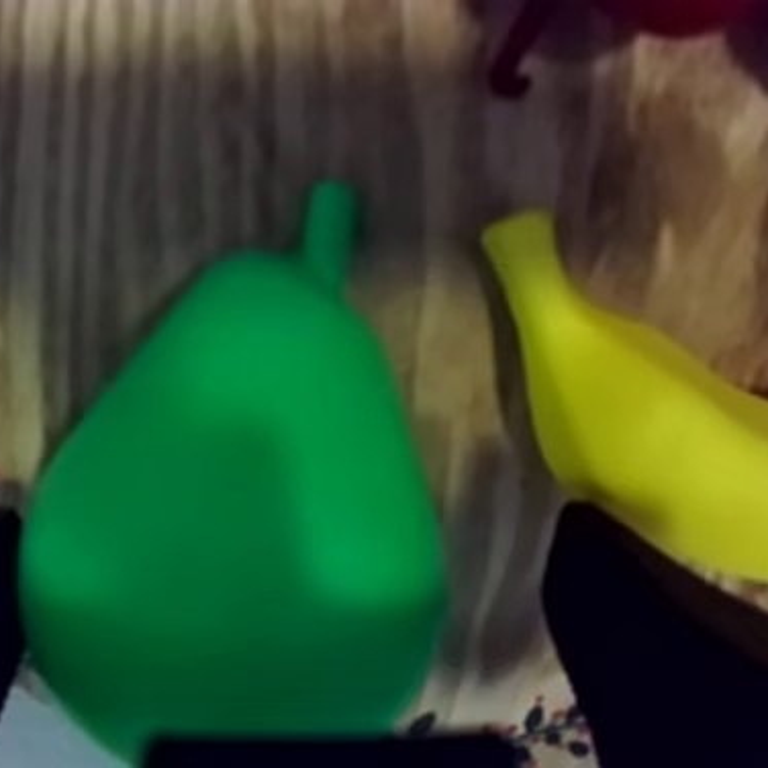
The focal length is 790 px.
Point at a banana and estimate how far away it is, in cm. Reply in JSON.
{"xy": [738, 460], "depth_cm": 12.5}
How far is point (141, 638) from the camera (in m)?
0.096
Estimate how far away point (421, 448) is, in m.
0.156
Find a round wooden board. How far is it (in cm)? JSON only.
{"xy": [3, 223], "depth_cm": 13.0}
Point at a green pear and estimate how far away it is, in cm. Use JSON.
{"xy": [237, 534], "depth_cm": 9.6}
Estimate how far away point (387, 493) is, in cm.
10.3
